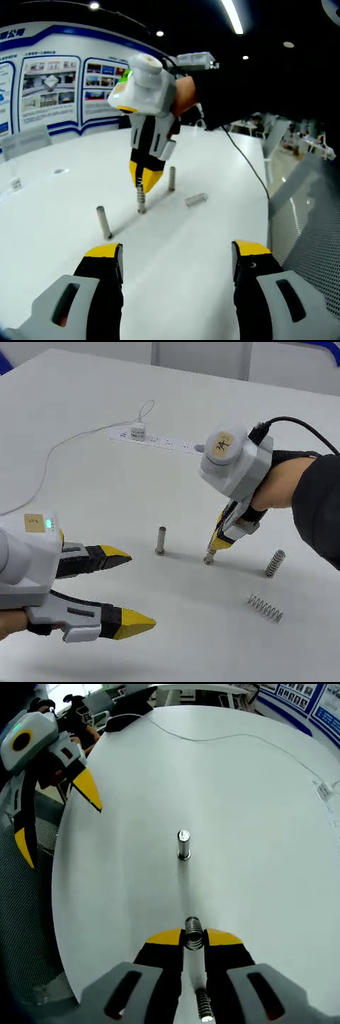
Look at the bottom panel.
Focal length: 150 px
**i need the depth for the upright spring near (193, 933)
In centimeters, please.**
10.5

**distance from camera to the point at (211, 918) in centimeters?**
16.0

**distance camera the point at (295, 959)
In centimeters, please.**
12.0

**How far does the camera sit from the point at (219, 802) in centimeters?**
20.7

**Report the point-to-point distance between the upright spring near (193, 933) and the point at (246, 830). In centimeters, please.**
15.7

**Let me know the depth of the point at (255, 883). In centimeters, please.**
16.6

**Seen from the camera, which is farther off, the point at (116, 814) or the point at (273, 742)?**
point at (273, 742)

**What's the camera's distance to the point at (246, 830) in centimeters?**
18.9

